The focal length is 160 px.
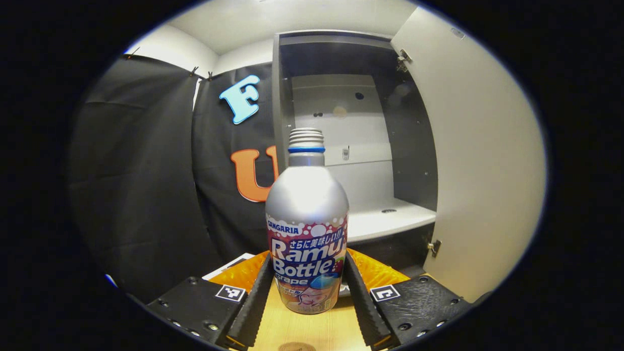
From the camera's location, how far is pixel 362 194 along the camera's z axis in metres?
0.543

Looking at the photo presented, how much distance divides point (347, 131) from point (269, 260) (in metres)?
0.522

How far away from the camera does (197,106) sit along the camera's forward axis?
2.338ft

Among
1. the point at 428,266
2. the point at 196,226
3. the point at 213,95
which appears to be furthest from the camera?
the point at 213,95

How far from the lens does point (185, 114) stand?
61.5cm

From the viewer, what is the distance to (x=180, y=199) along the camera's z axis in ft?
1.862

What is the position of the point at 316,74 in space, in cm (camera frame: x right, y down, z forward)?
(1.6, -46.3, 53.2)

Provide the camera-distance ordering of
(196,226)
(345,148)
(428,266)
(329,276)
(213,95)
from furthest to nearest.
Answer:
1. (213,95)
2. (196,226)
3. (345,148)
4. (428,266)
5. (329,276)

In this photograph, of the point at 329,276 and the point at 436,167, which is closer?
the point at 329,276

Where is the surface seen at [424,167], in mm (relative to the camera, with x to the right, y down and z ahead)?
(298, -26, 353)

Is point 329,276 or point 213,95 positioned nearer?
point 329,276

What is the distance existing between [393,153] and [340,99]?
0.990 ft

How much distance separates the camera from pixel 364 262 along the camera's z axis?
0.107m

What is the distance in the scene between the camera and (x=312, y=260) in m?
0.091

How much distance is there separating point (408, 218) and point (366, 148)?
31.3 centimetres

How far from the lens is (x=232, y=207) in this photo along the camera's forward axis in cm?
72.3

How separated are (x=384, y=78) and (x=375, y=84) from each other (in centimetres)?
10.5

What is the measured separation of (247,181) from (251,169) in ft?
0.225

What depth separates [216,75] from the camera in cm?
74.1

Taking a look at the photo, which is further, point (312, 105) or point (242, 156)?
point (242, 156)

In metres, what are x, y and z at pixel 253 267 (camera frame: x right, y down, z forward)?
(-0.046, 0.083, 0.103)

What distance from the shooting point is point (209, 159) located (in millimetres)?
724

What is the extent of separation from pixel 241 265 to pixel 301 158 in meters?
0.107
